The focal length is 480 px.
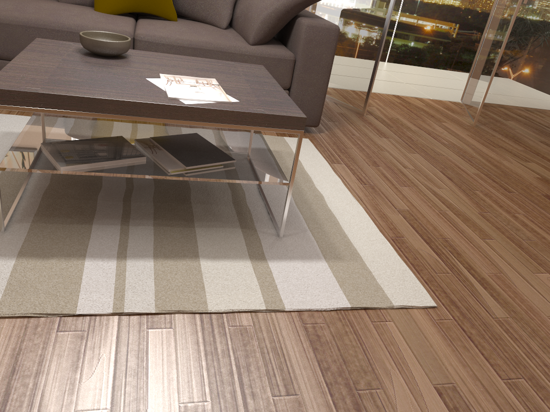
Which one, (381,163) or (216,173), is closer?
(216,173)

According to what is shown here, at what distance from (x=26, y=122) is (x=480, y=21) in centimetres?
765

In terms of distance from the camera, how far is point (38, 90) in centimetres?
159

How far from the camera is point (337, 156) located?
312cm

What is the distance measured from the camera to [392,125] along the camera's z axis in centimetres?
401

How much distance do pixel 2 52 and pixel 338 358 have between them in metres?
2.54

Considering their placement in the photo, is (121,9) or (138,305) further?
(121,9)

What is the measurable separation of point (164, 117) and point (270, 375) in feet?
3.14

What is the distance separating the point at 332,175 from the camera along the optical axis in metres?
2.81

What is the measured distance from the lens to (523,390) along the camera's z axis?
59.8 inches

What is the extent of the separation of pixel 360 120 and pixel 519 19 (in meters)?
2.41

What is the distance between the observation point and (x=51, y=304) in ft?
4.91

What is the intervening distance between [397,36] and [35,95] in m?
7.75

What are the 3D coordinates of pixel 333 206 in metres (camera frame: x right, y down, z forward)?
(0.30, 0.00, 2.45)

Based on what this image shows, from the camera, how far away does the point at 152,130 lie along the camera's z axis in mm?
2250

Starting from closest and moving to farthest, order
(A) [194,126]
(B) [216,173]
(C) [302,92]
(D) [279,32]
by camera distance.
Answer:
(B) [216,173], (A) [194,126], (C) [302,92], (D) [279,32]

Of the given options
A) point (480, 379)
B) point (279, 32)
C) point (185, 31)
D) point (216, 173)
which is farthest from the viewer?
point (279, 32)

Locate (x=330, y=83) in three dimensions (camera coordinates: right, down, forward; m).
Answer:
(0.51, -1.13, 4.38)

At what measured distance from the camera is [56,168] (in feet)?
5.74

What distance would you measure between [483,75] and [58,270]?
4.24 meters

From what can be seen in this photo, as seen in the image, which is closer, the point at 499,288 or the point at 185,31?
the point at 499,288

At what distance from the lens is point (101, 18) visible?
2.97m

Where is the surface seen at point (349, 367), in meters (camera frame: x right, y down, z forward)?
(0.23, 0.50, 1.48)
